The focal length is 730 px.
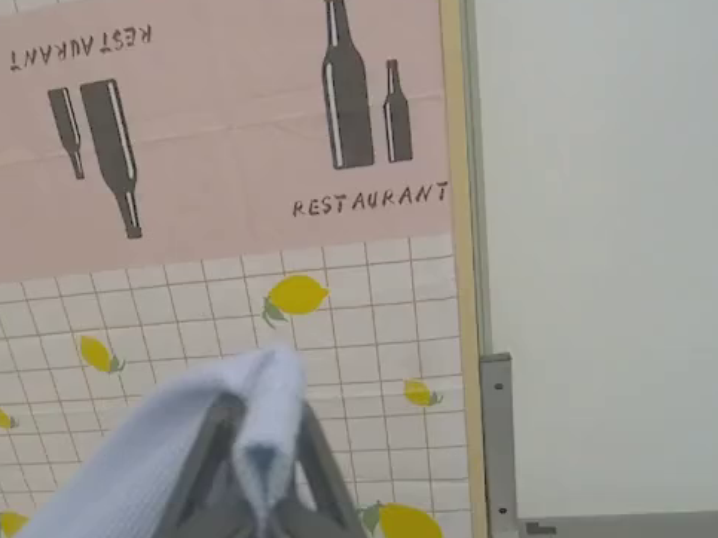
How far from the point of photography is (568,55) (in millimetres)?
889

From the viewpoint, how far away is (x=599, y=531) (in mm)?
1089

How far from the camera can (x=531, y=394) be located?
1030 millimetres

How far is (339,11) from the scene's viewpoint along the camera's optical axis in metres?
0.711

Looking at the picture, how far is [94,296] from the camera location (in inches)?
32.54

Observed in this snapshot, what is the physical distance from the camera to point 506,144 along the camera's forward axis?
36.36 inches

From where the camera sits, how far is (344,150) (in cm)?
75.5

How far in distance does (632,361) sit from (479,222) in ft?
0.928

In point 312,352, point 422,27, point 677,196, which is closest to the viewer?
point 422,27

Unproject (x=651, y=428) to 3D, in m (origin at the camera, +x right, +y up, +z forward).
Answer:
(0.388, -0.217, 1.035)

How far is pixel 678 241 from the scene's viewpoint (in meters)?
0.949

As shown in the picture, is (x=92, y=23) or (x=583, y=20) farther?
(x=583, y=20)

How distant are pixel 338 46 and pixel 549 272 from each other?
417 millimetres

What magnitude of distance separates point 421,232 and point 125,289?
0.337m

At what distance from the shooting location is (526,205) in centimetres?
94.5

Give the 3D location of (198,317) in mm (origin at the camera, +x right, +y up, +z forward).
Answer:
(-181, -56, 827)

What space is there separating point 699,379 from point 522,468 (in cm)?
25.2

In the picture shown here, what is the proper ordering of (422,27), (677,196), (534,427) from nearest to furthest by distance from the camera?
(422,27) < (677,196) < (534,427)

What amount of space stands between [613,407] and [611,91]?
40.9 cm

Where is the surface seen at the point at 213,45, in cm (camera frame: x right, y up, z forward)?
(-14.1, 21.7, 72.8)

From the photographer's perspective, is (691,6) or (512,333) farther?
(512,333)

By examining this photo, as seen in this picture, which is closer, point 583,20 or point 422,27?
point 422,27

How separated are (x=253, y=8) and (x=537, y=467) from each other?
72.5 centimetres
